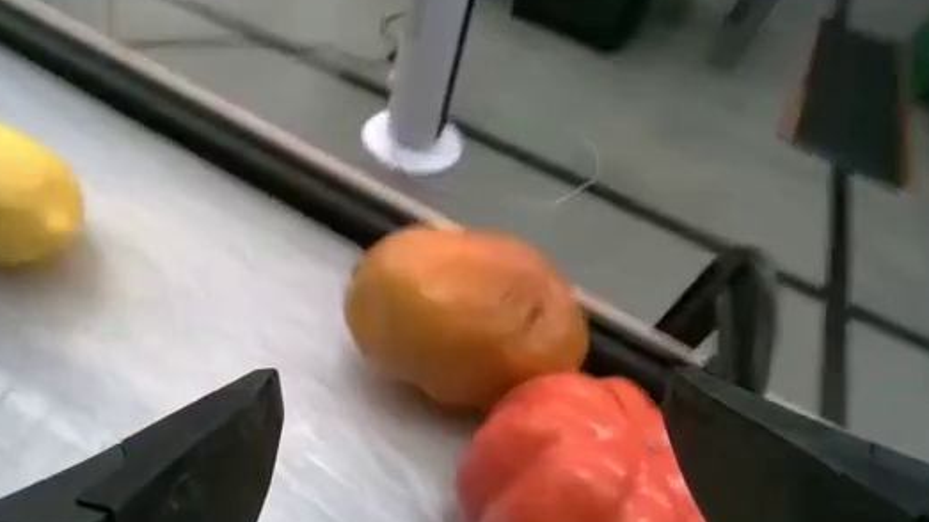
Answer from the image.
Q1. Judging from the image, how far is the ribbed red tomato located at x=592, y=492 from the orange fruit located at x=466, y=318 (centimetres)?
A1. 6.8

